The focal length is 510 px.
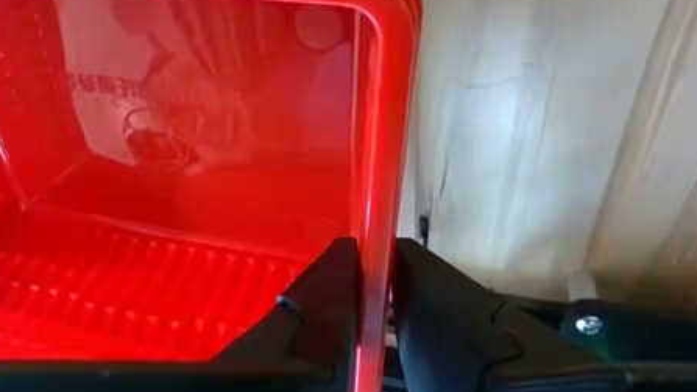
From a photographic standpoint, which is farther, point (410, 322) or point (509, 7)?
point (509, 7)

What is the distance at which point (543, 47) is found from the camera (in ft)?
0.573

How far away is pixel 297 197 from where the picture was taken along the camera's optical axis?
19.2 centimetres

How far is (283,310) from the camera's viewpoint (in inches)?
2.85

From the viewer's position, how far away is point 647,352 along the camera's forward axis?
22.0 centimetres

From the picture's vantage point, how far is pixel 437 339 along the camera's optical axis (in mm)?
77

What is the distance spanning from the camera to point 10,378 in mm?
34

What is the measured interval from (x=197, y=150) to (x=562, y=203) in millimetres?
148

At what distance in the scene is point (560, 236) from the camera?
219 mm

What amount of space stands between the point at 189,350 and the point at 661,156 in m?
0.183

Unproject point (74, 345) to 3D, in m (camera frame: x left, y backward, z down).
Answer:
(0.089, -0.162, 0.048)

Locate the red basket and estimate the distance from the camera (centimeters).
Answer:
(133, 155), 19.3 centimeters

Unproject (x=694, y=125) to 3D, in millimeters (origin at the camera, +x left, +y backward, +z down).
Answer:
(-123, -180, -25)

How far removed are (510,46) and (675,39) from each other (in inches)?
2.04

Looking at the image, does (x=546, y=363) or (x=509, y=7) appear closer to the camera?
(x=546, y=363)

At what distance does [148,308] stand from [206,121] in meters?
0.070

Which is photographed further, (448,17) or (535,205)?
(535,205)

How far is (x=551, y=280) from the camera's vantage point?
234 mm
